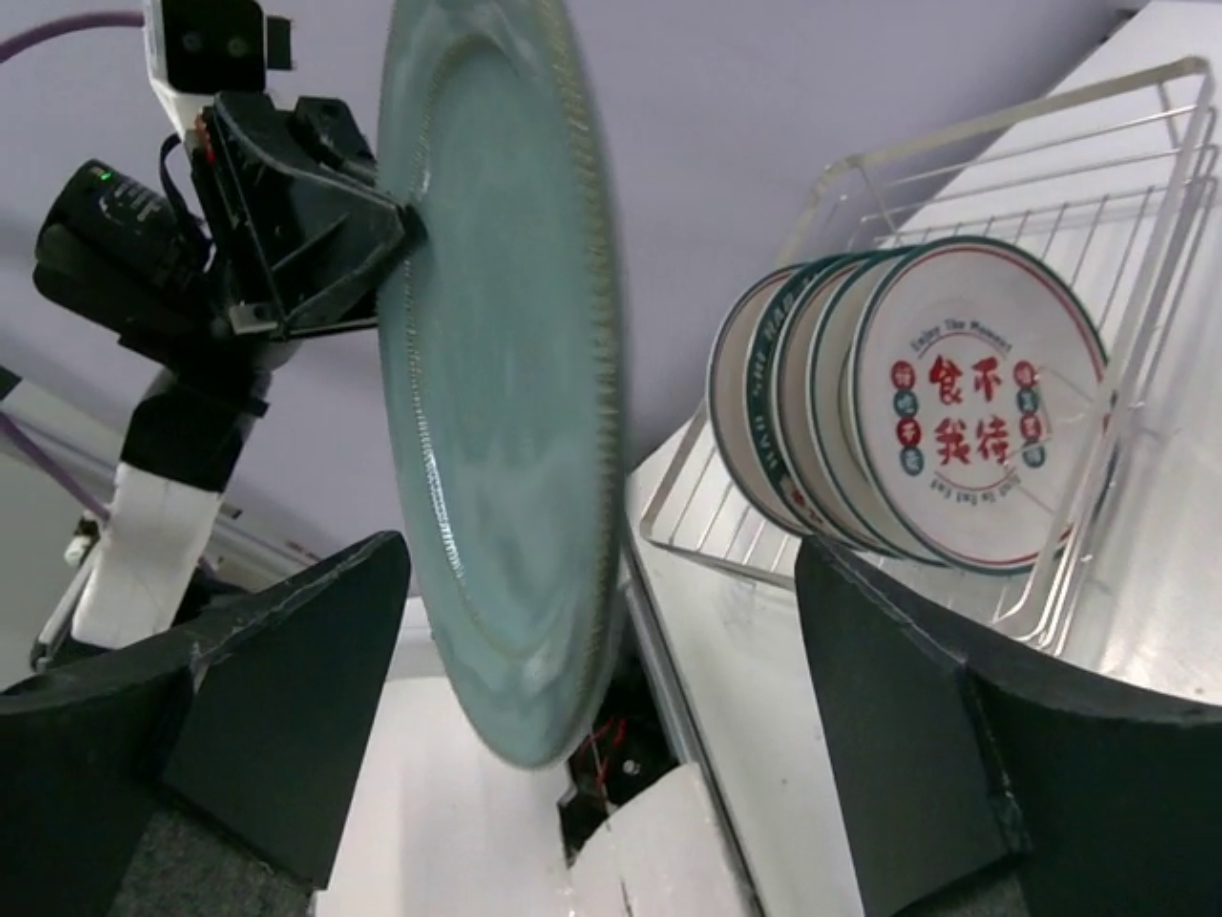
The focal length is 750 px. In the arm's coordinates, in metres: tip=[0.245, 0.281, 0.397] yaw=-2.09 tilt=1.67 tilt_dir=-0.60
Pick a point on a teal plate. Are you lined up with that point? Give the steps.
Teal plate: pixel (499, 323)
Going straight down, the gripper lands at: (598, 549)
Gap right in the image: about -0.019 m
Gap up in the image: about 0.074 m
Image right, in the arm's axes = (cos(yaw), sin(yaw)) = (cos(-2.09), sin(-2.09)) = (-0.496, -0.868)
Image up, in the arm's axes = (-sin(yaw), cos(yaw)) = (0.868, -0.496)
Move = gap right * image right + gap up * image up = -0.019 * (-0.496, -0.868) + 0.074 * (0.868, -0.496) = (0.074, -0.020) m
New position = tip + move = (0.245, 0.281) + (0.074, -0.020) = (0.319, 0.261) m
Length of the move = sqrt(0.074^2 + (-0.020)^2) = 0.077 m
Lined up (within 0.02 m)? 0.077 >= 0.02, so no
